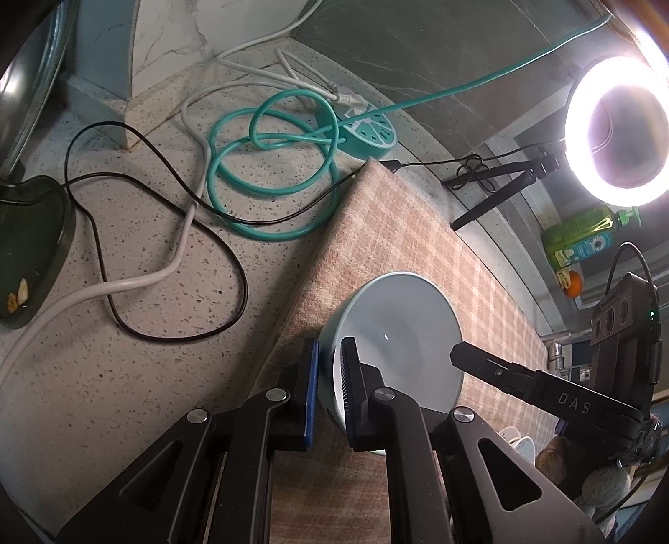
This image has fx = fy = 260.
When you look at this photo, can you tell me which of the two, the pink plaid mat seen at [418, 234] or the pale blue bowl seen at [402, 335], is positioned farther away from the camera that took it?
Farther: the pink plaid mat

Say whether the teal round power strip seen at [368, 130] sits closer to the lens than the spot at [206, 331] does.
No

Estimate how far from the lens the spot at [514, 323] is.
Estimated at 34.9 cm.

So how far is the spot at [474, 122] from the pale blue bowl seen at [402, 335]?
roughly 36.1 cm

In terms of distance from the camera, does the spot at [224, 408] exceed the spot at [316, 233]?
No

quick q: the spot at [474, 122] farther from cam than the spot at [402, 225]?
Yes

